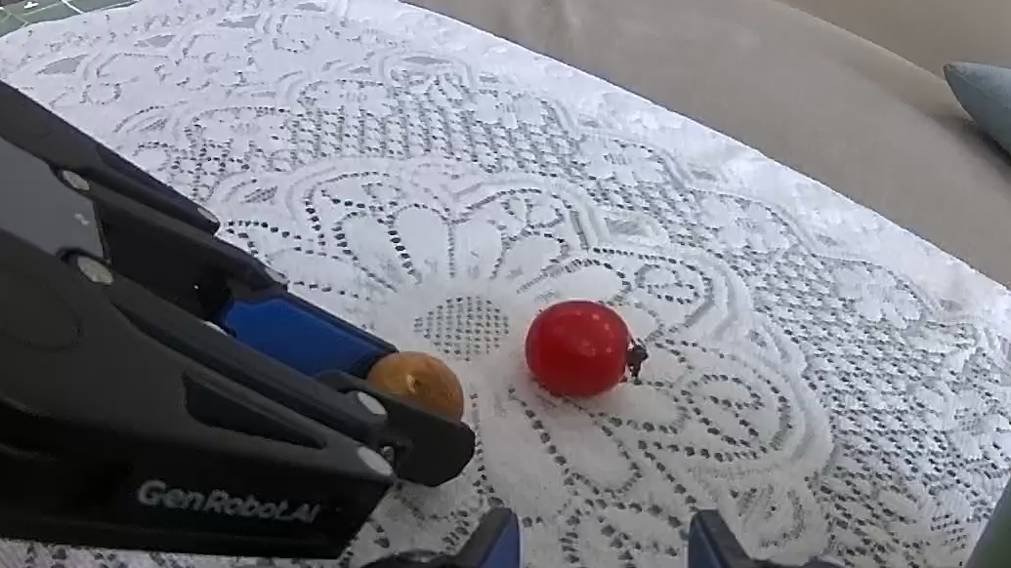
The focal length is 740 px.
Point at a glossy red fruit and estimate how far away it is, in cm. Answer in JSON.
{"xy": [577, 344], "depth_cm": 22.2}
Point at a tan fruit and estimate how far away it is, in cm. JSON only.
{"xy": [403, 367], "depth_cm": 18.2}
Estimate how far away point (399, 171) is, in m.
0.320
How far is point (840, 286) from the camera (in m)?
0.343
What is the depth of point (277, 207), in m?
0.269
